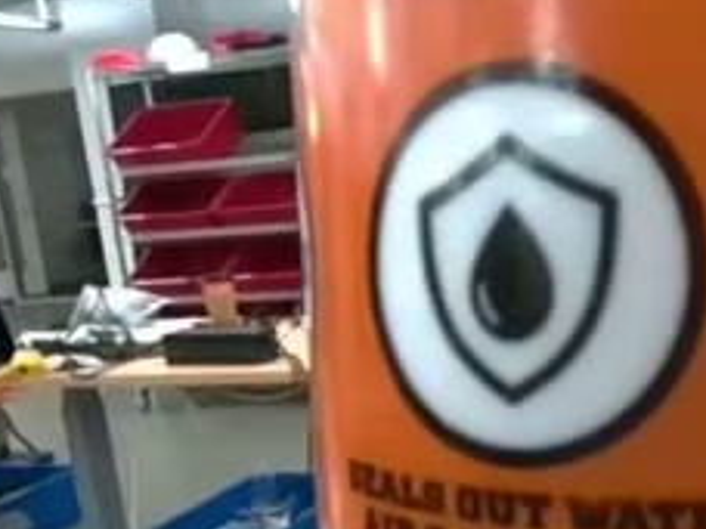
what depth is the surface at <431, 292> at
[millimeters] 57
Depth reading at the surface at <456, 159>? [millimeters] 55
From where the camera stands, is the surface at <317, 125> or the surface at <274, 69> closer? surface at <317, 125>
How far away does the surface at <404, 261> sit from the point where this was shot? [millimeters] 58
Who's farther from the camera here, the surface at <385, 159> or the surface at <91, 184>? surface at <91, 184>
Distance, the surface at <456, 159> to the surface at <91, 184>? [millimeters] 5486
